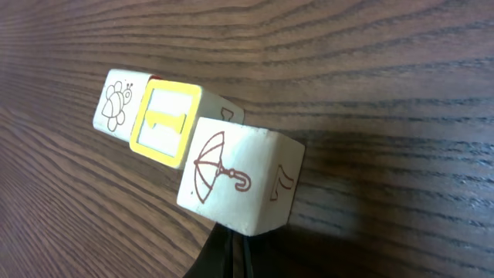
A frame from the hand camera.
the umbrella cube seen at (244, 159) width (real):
4cm
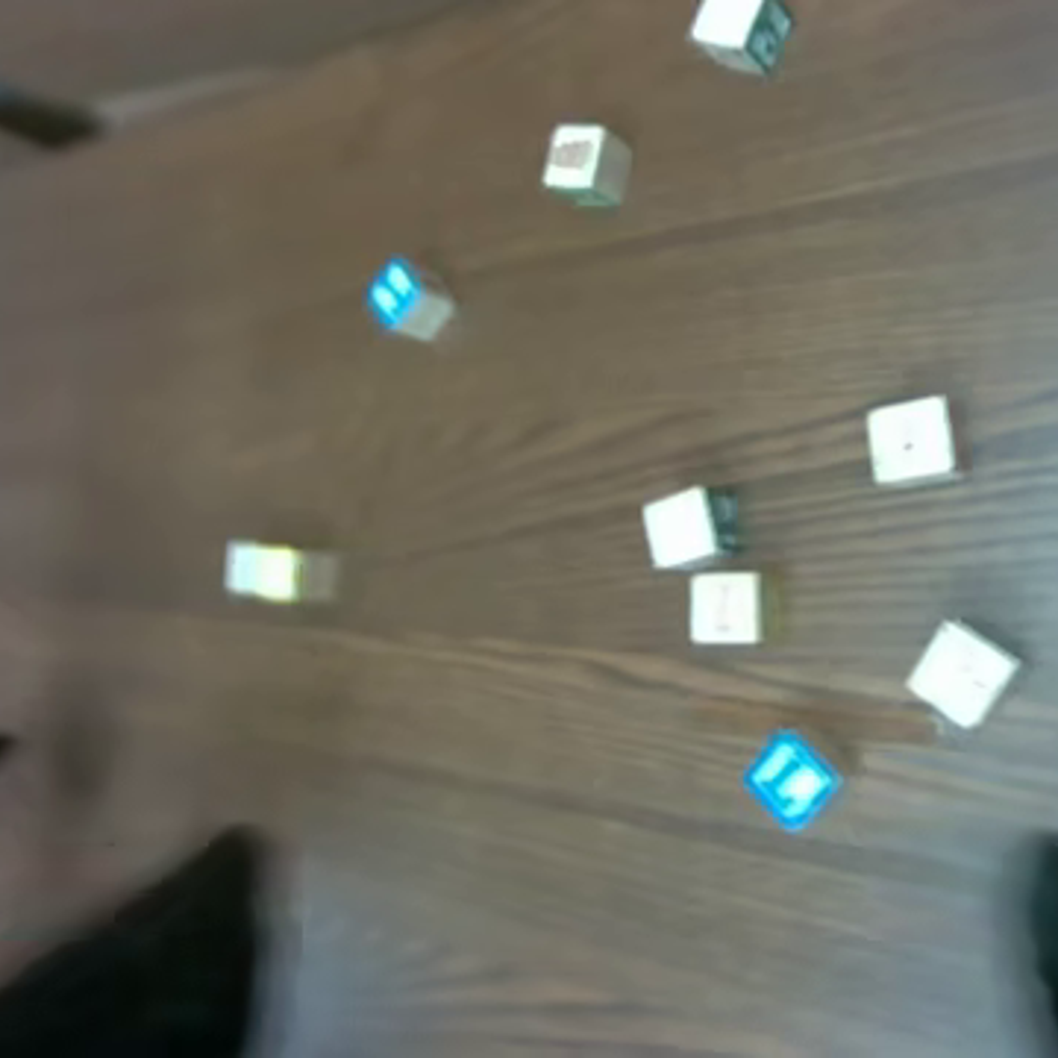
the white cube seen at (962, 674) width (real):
3cm
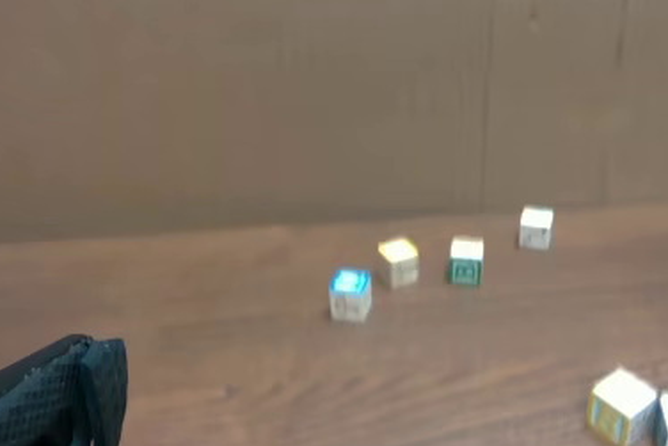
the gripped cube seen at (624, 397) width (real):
4cm
